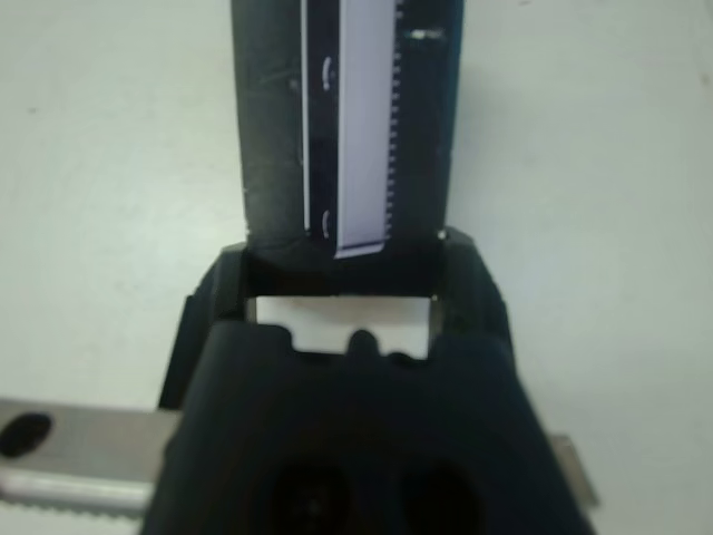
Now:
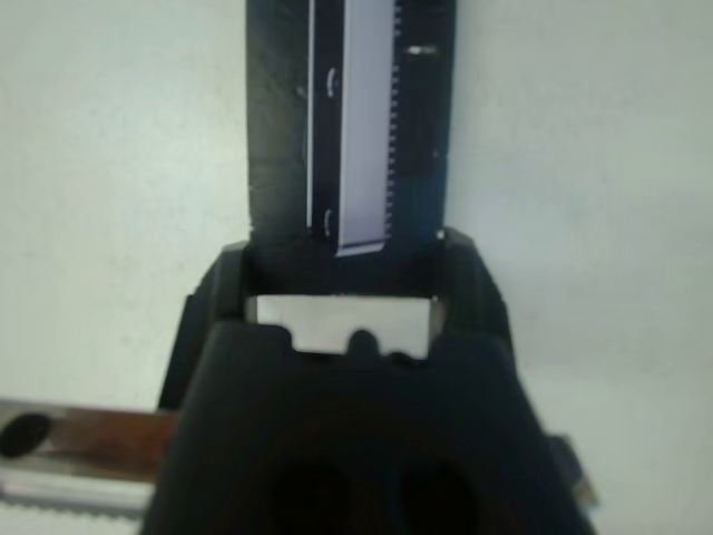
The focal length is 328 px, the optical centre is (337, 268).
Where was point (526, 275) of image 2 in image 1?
[488, 198]
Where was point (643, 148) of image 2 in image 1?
[568, 99]
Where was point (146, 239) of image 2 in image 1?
[174, 183]
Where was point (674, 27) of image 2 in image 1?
[579, 19]
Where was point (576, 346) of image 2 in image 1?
[543, 256]
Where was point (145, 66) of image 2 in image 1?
[192, 65]
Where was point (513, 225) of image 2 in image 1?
[471, 159]
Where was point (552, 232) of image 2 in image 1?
[504, 163]
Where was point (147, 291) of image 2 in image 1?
[169, 224]
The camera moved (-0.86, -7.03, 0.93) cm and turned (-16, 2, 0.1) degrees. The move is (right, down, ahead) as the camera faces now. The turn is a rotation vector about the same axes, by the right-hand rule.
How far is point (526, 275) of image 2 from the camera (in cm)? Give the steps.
Match in image 1: (488, 198)
Lens distortion: small
Without the rotation = (488, 198) rotated by (16, -2, -0.1) degrees = (489, 95)
Shift in y = 95 - 275 = -180 px
Pixels from centre = 95 - 268 = -173 px
Depth = (focal length × move down - pixels from centre × move ahead) / shift = (328 × (-7.03) - (-173) × 0.93) / (-180) = (-2305.84 - (-160.89)) / (-180) = -2144.95 / (-180) = 11.9 cm
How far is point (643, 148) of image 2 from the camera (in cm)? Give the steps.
Match in image 1: (568, 99)
Lens distortion: small
Without the rotation = (568, 99) rotated by (16, -2, -0.1) degrees = (598, -34)
Shift in y = -34 - 148 = -182 px
Pixels from centre = -34 - 268 = -302 px
Depth = (focal length × move down - pixels from centre × move ahead) / shift = (328 × (-7.03) - (-302) × 0.93) / (-182) = (-2305.84 - (-280.86)) / (-182) = -2024.98 / (-182) = 11.1 cm
